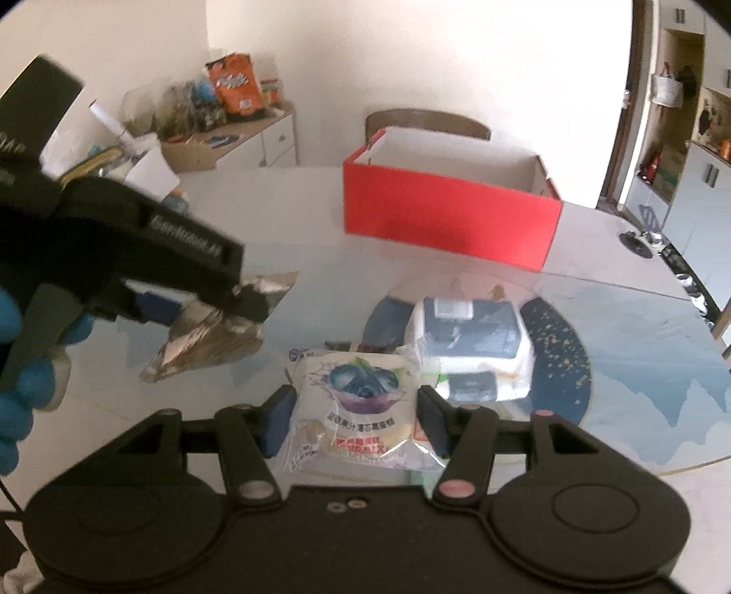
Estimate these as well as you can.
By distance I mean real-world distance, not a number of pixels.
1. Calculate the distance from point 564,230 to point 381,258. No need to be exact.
About 35cm
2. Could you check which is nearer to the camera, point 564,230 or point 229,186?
Point 564,230
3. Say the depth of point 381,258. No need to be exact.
About 43cm
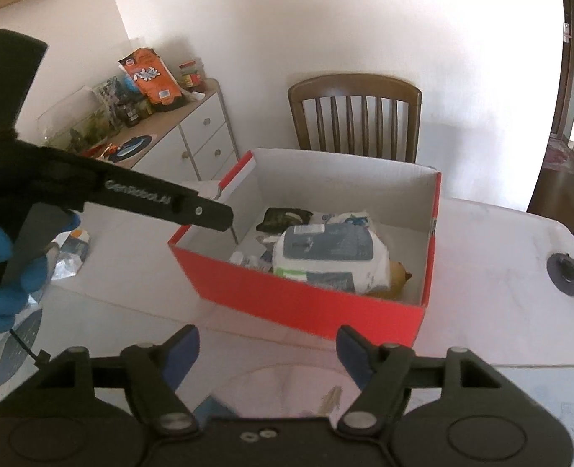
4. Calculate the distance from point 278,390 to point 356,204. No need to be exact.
About 28cm
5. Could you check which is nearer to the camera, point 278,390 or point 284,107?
Point 278,390
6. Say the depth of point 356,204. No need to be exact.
About 45cm
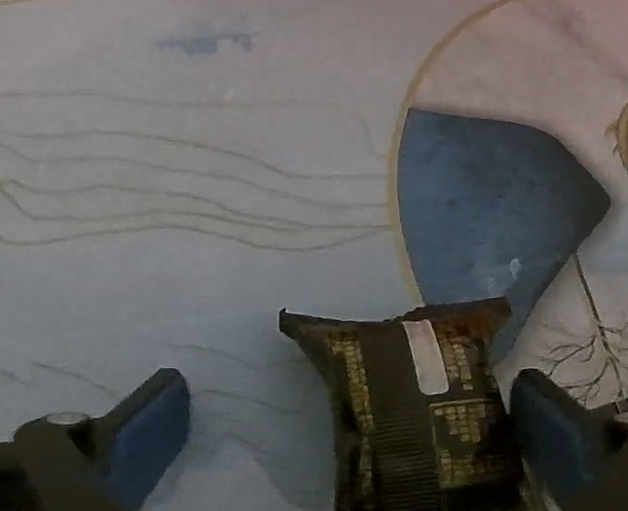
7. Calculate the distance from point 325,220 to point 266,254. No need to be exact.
About 2cm
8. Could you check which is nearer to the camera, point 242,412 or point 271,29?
Point 242,412
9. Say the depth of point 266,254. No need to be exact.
About 19cm
